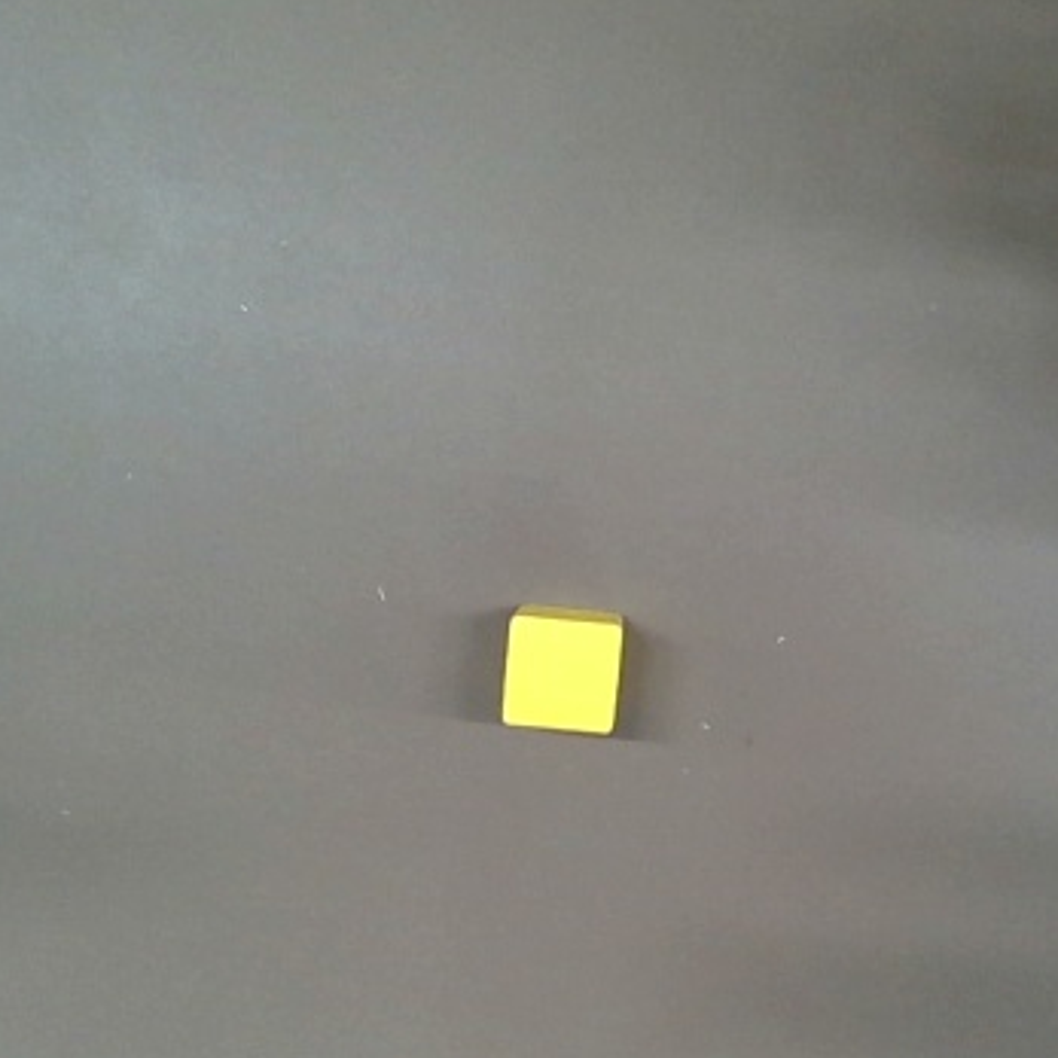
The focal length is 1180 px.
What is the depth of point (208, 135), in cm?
52.8
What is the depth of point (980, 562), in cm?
55.9
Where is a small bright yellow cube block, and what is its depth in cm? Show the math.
Pixel: (562, 654)
Endpoints: (557, 730), (568, 612)
Size in pixels = sqrt((568 - 557)**2 + (730 - 612)**2) = 119 px
True size ~ 5.3 cm
Depth = focal length * true size / size in pixels = 1180 * 5.3 / 119 = 52.6 cm
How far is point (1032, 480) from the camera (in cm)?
55.2
